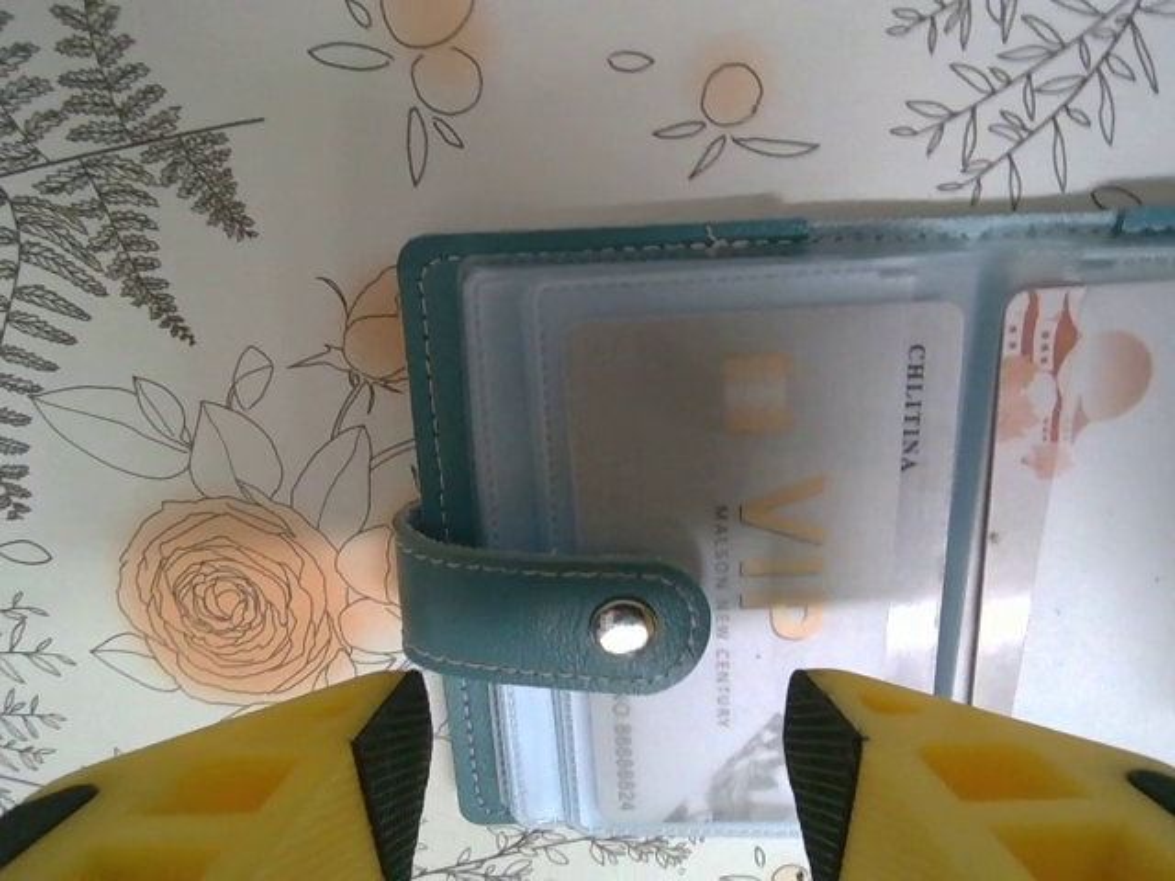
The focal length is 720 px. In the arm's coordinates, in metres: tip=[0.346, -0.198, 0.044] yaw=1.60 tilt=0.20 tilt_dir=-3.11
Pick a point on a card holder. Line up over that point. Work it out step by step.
Card holder: at (426, 406)
Going straight down, the gripper lands at: (607, 672)
Error right in the picture ~ -0.024 m
Error up in the picture ~ 0.037 m
Picture right, in the arm's axes = (cos(yaw), sin(yaw)) = (cos(1.60), sin(1.60)) = (-0.029, 1.000)
Picture up, in the arm's axes = (-sin(yaw), cos(yaw)) = (-1.000, -0.029)
Move = error right * picture right + error up * picture up = -0.024 * (-0.029, 1.000) + 0.037 * (-1.000, -0.029) = (-0.036, -0.025) m
Goal = tip + move = (0.346, -0.198) + (-0.036, -0.025) = (0.310, -0.223) m
Distance to move = sqrt((-0.036)**2 + (-0.025)**2) = 0.044 m
Already lined up (within 0.02 m)? 0.044 >= 0.02, so no
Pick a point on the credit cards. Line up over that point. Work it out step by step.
Credit cards: at (753, 478)
Going straight down, the gripper lands at: (607, 672)
Error right in the picture ~ 0.022 m
Error up in the picture ~ 0.025 m
Picture right, in the arm's axes = (cos(yaw), sin(yaw)) = (cos(1.60), sin(1.60)) = (-0.029, 1.000)
Picture up, in the arm's axes = (-sin(yaw), cos(yaw)) = (-1.000, -0.029)
Move = error right * picture right + error up * picture up = 0.022 * (-0.029, 1.000) + 0.025 * (-1.000, -0.029) = (-0.026, 0.021) m
Goal = tip + move = (0.346, -0.198) + (-0.026, 0.021) = (0.320, -0.177) m
Distance to move = sqrt((-0.026)**2 + 0.021**2) = 0.033 m
Already lined up (within 0.02 m)? 0.033 >= 0.02, so no
